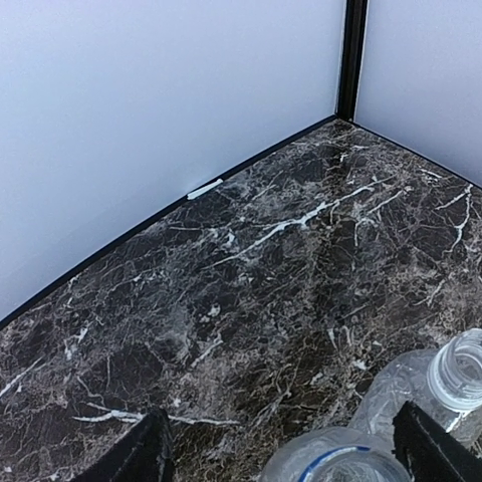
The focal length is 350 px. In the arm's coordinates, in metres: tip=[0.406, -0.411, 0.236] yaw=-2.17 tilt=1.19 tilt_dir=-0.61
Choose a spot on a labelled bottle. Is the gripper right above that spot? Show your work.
Labelled bottle: at (451, 381)
Spot straight below the gripper: (279, 481)
Error right in the image ≈ 0.068 m
Error up in the image ≈ 0.017 m
Image right, in the arm's axes = (cos(yaw), sin(yaw)) = (cos(-2.17), sin(-2.17)) = (-0.564, -0.826)
Image up, in the arm's axes = (-sin(yaw), cos(yaw)) = (0.826, -0.564)
Move = error right · image right + error up · image up = 0.068 · (-0.564, -0.826) + 0.017 · (0.826, -0.564) = (-0.024, -0.066) m
Goal = tip + move = (0.406, -0.411) + (-0.024, -0.066) = (0.382, -0.477) m
Distance to move = √((-0.024)² + (-0.066)²) = 0.070 m
Lined up (within 0.02 m)? 0.070 ≥ 0.02, so no
